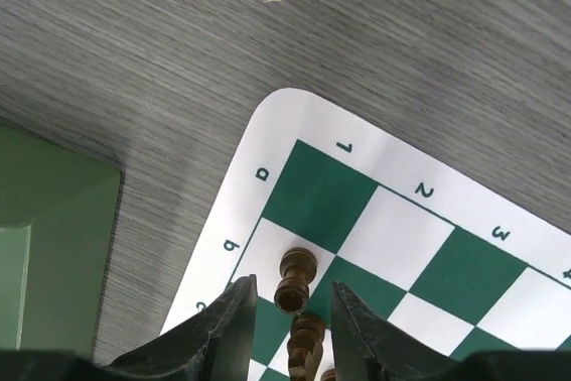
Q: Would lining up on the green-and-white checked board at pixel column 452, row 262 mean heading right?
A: yes
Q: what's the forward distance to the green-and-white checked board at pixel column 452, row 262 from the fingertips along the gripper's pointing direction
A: approx. 20 mm
